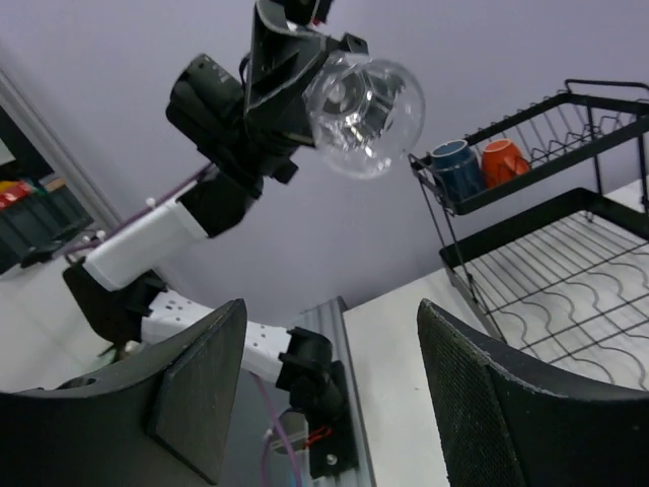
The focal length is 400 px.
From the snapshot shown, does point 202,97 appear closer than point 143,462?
No

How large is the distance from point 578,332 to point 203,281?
67.0cm

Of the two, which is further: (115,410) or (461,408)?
(461,408)

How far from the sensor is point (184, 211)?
0.419 m

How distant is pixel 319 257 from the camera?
2.710ft

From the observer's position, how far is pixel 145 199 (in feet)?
2.431

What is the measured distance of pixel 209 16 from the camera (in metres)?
0.623

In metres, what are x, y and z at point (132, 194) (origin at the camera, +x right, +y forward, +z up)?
(-0.371, 0.735, 0.103)

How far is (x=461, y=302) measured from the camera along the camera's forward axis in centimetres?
70.0

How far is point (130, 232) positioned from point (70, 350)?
2.793 m

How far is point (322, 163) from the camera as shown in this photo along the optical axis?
739mm

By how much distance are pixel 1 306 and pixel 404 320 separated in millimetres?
2705

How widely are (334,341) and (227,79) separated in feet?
1.704

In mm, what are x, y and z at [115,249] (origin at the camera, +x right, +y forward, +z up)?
(-258, 470, 1)

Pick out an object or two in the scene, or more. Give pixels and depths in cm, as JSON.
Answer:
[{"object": "orange mug", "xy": [504, 160], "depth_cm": 53.2}]

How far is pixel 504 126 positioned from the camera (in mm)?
640

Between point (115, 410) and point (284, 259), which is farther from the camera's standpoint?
point (284, 259)

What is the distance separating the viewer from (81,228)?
968 millimetres
